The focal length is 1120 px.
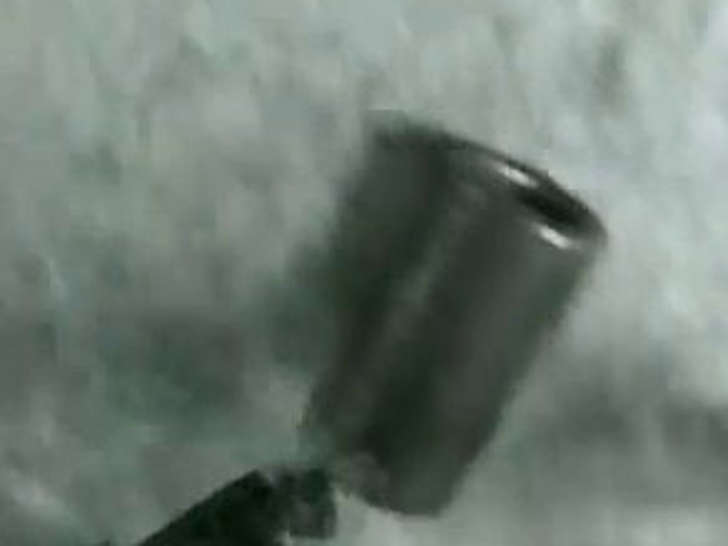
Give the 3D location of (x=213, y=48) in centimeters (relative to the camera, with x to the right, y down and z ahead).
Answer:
(-1.5, -2.2, 11.1)

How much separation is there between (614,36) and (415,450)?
47 millimetres

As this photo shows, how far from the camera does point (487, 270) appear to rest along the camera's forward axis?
4.40 inches

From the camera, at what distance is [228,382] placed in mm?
126

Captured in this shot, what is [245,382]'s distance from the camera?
0.126 m

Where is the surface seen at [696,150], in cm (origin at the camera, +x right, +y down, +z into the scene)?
(3.3, -1.2, 11.2)

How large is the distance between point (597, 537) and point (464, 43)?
0.199 ft

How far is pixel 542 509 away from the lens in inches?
5.14

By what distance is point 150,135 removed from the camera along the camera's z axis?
0.115 metres

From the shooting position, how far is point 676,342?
0.121 m

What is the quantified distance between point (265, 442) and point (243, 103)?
0.040 meters

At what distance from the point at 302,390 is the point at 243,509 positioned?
1.9 cm

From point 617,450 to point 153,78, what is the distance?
6.5cm

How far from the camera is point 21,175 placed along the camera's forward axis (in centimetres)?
11.7

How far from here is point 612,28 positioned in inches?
4.22

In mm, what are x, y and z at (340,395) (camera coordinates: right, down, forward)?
(-3, 13, 122)

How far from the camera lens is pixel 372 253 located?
0.388 ft
